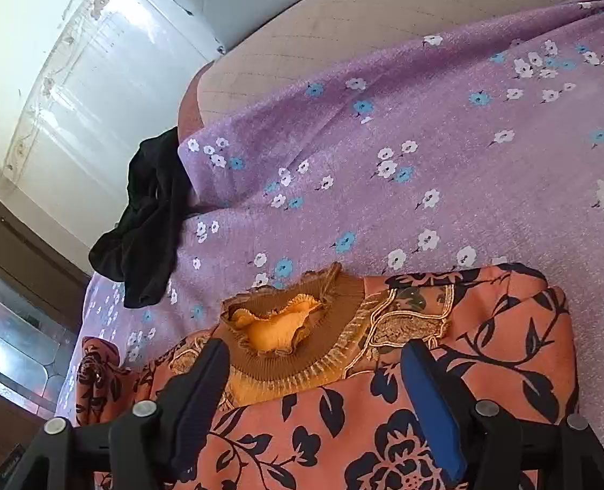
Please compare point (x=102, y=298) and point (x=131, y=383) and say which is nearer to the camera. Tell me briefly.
Looks like point (x=131, y=383).
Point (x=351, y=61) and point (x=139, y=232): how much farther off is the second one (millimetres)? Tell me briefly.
Point (x=139, y=232) is 158 mm farther back.
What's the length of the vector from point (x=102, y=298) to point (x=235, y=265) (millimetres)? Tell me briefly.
Approximately 492 mm.
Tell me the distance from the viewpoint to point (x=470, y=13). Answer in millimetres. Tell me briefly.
Around 303 mm.
